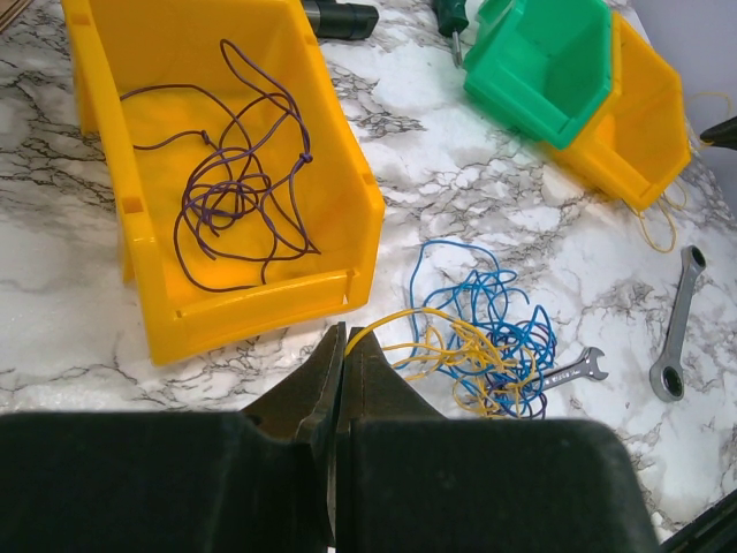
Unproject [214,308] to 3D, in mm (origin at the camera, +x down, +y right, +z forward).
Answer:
(12, -72, 208)

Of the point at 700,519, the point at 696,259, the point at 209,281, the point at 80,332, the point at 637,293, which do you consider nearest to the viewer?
the point at 80,332

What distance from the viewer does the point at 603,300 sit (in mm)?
432

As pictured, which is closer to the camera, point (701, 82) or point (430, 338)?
point (430, 338)

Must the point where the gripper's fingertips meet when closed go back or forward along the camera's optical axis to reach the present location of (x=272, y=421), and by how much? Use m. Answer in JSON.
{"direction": "back", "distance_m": 0.075}

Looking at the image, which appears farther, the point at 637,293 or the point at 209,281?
the point at 637,293

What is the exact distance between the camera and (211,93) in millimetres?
293

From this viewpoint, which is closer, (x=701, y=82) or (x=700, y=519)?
(x=700, y=519)

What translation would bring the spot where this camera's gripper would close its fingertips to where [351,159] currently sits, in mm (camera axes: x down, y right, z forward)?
(-82, -4, 85)

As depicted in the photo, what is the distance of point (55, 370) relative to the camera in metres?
0.208

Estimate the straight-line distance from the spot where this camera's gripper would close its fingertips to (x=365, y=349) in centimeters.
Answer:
2.9

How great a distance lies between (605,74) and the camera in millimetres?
421

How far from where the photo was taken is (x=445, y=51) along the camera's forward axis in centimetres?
44.5

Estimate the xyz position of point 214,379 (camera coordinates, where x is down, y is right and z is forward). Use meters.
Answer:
(0.052, -0.084, 0.240)

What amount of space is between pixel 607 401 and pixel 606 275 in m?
0.129

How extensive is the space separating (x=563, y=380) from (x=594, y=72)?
301 millimetres

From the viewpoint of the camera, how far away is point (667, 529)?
1.209ft

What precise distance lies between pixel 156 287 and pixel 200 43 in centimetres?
15.4

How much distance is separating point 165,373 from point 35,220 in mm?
101

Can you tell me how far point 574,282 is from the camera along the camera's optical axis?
0.418m

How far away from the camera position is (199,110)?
0.286m

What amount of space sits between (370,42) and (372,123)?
0.090 meters

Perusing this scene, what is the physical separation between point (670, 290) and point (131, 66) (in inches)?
21.51

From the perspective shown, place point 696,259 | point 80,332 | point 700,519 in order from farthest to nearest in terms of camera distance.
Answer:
point 696,259 > point 700,519 > point 80,332

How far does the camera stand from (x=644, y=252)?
499mm

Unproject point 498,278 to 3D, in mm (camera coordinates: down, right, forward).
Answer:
(-3, 103, 366)

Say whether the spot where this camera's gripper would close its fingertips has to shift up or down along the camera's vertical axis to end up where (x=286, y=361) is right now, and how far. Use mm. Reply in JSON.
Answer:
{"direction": "down", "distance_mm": 27}
